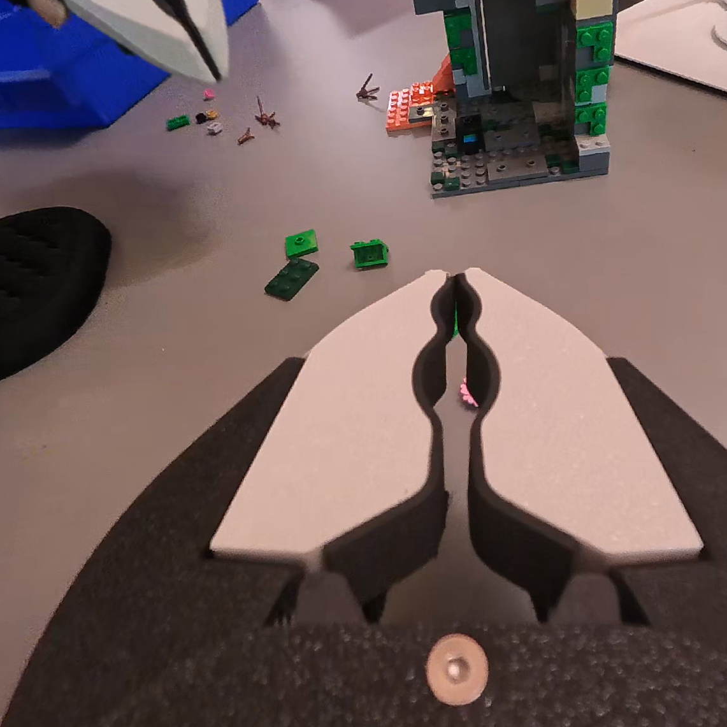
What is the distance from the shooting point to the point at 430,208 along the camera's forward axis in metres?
0.272

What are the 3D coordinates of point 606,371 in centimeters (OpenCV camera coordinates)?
(4.4, 0.1, 8.6)

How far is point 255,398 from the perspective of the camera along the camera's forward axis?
0.093 metres

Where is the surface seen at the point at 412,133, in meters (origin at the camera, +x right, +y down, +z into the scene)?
(0.034, -0.153, 0.322)

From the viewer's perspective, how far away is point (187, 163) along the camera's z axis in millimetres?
373

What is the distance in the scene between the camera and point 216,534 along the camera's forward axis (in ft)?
0.239

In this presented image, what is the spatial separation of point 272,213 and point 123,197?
11.9 centimetres

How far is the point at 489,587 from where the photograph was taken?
0.158 metres

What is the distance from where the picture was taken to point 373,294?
0.804 feet

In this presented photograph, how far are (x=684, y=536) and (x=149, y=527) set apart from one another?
0.069 metres

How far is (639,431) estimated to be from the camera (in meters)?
0.075

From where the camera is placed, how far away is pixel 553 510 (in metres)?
0.067

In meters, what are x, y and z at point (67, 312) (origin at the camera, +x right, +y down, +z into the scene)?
(-0.142, -0.029, 0.287)

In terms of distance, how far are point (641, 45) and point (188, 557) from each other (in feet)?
1.307

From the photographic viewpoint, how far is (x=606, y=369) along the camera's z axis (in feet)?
0.284

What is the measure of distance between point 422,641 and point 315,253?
24.0 centimetres
